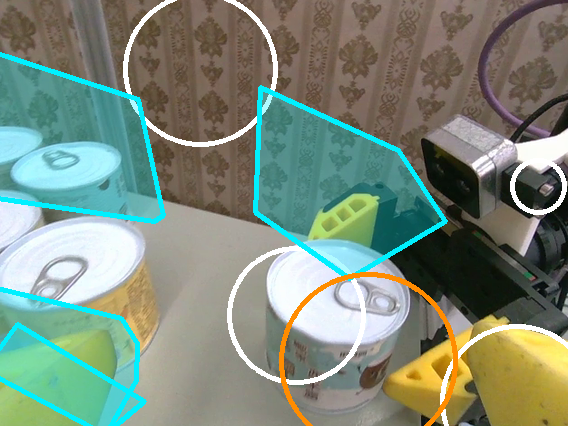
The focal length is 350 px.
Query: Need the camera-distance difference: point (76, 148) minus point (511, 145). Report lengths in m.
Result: 0.140 metres.
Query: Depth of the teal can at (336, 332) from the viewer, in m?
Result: 0.162 metres.
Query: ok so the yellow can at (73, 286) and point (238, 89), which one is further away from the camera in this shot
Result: Point (238, 89).
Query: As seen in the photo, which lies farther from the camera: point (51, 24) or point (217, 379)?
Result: Point (51, 24).
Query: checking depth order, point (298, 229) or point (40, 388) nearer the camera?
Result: Point (40, 388).
